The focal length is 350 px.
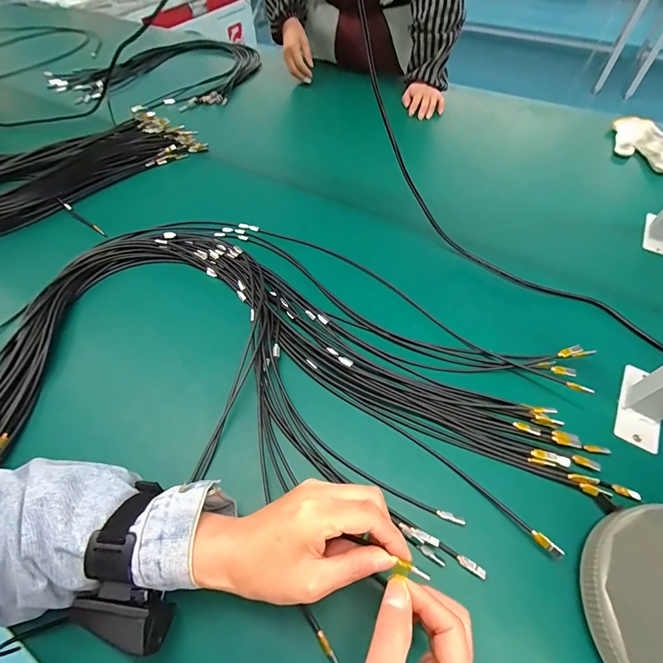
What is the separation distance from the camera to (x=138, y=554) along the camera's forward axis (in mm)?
236

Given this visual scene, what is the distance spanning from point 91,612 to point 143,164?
71.3 cm

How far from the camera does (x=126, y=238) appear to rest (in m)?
0.527

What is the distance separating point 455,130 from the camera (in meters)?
0.787

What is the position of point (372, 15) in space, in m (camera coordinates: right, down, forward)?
(0.102, -0.790, 0.875)

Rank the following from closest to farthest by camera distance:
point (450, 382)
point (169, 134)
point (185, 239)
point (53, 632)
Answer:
1. point (53, 632)
2. point (450, 382)
3. point (185, 239)
4. point (169, 134)

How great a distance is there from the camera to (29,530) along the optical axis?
24.1 cm

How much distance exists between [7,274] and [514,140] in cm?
100.0

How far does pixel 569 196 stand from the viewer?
2.009 feet

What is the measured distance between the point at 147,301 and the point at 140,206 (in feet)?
1.052

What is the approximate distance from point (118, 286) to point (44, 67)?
1057 mm

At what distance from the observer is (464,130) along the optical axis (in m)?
0.781

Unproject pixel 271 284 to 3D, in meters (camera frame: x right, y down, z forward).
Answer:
(-0.083, -0.064, 0.479)

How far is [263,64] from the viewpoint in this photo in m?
1.063

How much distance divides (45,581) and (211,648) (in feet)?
0.442

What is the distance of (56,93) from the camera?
0.955 meters

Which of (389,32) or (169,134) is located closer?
(169,134)

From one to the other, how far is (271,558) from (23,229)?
2.203ft

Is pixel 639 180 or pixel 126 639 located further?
pixel 639 180

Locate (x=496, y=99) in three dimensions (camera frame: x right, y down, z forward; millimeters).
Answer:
(398, -561, 845)

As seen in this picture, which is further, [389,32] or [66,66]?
[66,66]

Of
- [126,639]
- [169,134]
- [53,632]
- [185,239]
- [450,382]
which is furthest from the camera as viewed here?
[169,134]

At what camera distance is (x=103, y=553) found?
241mm
